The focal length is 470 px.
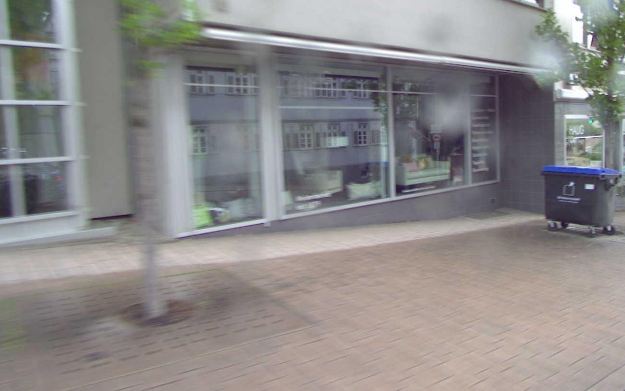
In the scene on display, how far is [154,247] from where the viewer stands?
6580 millimetres

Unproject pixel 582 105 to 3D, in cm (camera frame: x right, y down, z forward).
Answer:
(715, -229, 1188)

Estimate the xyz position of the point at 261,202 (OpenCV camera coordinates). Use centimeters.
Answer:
(-85, 10, 828)

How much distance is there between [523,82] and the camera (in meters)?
11.6

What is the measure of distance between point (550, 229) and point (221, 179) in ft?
22.9

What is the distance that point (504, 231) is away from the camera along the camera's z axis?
354 inches

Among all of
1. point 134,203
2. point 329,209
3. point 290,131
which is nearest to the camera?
point 134,203

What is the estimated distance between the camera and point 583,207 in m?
8.80

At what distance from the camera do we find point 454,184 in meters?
11.2

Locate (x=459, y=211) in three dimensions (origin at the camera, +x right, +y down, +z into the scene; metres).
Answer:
(3.55, 0.38, 11.20)

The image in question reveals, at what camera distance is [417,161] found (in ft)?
34.7

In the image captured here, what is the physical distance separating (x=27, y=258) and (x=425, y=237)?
5.69m

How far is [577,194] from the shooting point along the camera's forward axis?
28.8 ft

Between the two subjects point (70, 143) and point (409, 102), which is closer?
point (70, 143)

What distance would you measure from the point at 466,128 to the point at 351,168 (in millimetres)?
3621

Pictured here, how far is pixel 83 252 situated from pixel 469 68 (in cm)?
899

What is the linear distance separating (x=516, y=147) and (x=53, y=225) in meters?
10.3

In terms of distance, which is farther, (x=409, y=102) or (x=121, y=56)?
(x=409, y=102)

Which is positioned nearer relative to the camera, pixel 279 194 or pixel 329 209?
pixel 279 194

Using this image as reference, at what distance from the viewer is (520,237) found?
27.5 feet

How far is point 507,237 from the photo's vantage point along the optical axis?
8268mm

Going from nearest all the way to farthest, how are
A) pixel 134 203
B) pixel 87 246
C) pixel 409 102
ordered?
pixel 87 246 < pixel 134 203 < pixel 409 102

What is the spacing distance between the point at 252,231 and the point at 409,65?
189 inches
